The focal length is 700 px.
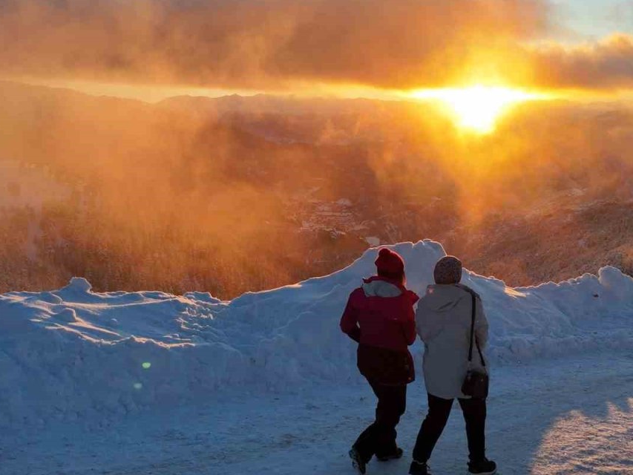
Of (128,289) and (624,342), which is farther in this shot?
(128,289)

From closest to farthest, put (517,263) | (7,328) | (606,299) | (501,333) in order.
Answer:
1. (7,328)
2. (501,333)
3. (606,299)
4. (517,263)

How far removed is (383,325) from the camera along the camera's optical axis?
515 centimetres

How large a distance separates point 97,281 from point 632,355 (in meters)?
72.1

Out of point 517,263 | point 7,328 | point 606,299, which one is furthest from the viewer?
point 517,263

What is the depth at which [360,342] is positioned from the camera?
5354 mm

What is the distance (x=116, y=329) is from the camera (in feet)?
26.2

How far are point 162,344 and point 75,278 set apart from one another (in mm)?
2797

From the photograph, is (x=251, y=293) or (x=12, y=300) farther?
(x=251, y=293)

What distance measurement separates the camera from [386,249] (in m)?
5.65

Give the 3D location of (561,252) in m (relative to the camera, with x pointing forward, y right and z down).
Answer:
(65.26, 22.88, 1.42)

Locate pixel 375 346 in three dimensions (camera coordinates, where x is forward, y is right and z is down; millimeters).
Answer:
(5186, 436, 809)

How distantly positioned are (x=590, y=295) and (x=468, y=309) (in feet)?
21.9

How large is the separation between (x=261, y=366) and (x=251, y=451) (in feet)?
5.90

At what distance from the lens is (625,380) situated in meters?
7.83

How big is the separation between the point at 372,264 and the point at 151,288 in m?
66.6

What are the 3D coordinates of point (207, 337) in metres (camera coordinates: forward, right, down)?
(8.29, -1.30, 1.19)

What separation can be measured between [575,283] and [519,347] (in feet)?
9.94

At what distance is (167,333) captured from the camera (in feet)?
27.0

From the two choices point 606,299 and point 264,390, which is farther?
point 606,299

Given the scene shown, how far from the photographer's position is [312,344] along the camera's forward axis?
26.8 feet

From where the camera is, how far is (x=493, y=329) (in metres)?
9.04

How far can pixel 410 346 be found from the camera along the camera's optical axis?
854 cm
